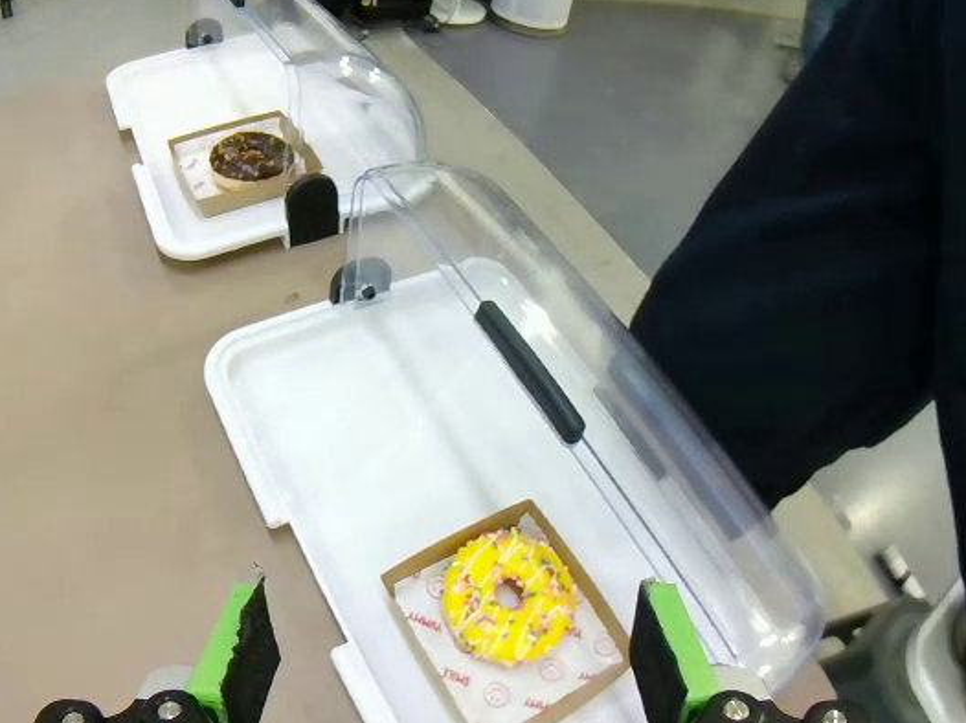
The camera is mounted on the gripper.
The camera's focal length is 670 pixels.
[INFO] gripper opening for the yellow donut near column 522, row 634: 3.5 in
